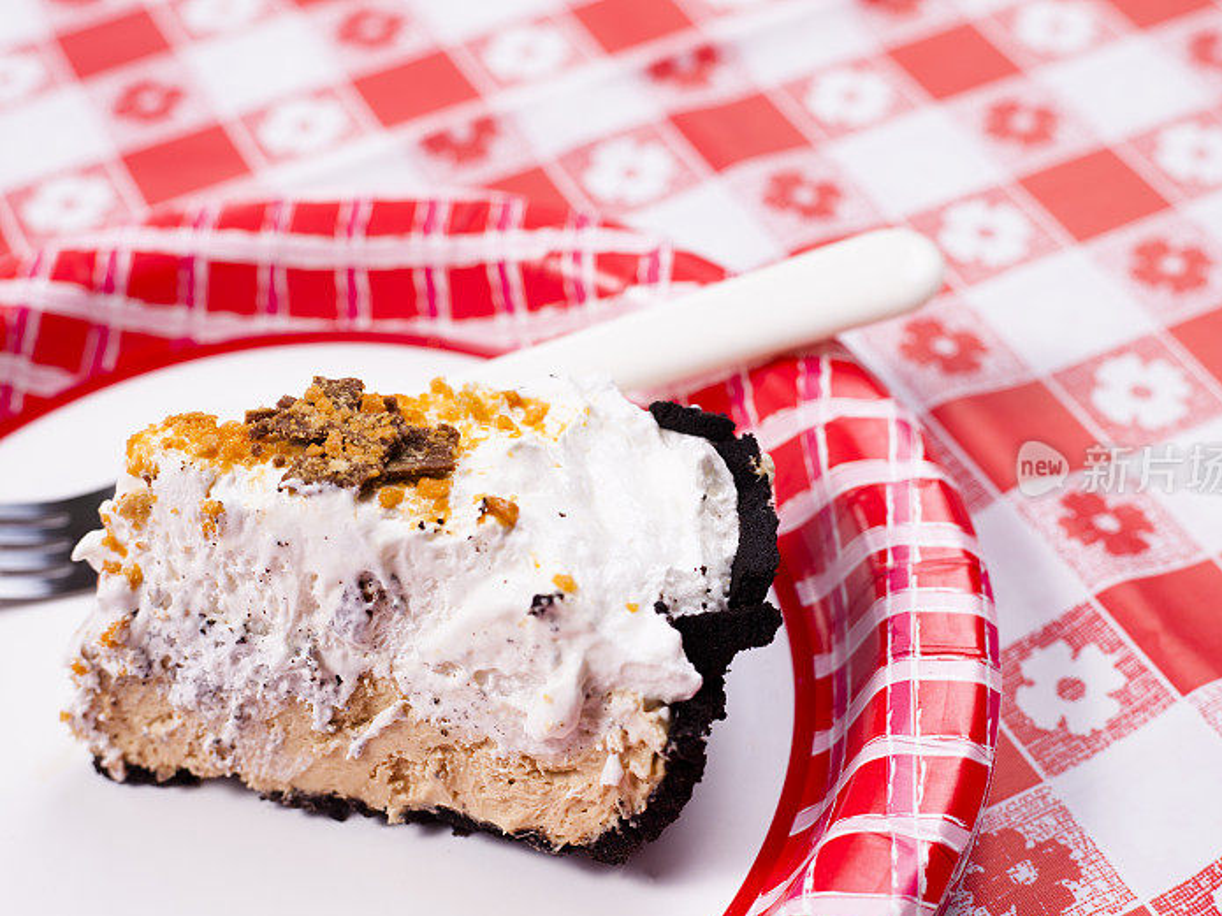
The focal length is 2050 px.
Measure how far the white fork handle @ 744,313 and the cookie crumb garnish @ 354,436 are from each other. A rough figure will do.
9cm
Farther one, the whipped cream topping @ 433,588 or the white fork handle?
The white fork handle
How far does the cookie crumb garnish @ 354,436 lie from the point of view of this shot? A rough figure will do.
32cm
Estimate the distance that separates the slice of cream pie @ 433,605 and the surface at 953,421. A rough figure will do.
14cm
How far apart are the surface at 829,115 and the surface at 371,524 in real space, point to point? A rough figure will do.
21cm
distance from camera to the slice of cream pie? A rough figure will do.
32cm
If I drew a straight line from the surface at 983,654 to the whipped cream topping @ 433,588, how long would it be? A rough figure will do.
9cm
